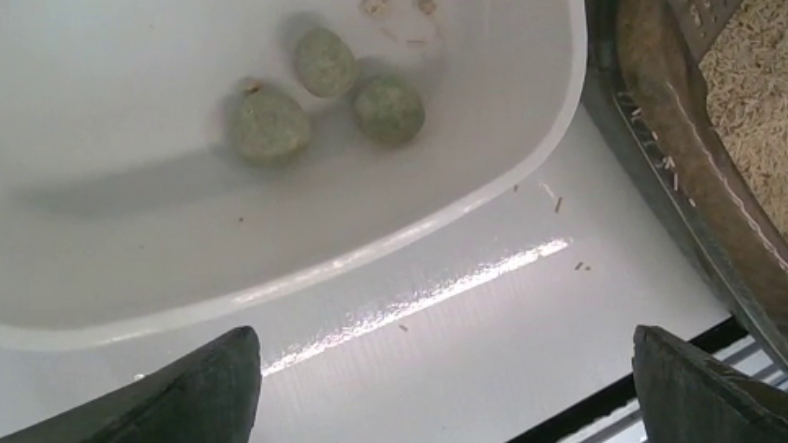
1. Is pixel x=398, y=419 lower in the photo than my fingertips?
Yes.
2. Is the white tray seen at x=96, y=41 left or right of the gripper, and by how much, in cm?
14.4 cm left to line up with the white tray.
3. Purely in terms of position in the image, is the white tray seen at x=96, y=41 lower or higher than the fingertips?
The white tray seen at x=96, y=41 is higher in the image.
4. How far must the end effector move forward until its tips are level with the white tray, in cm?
Around 15.4 cm forward.
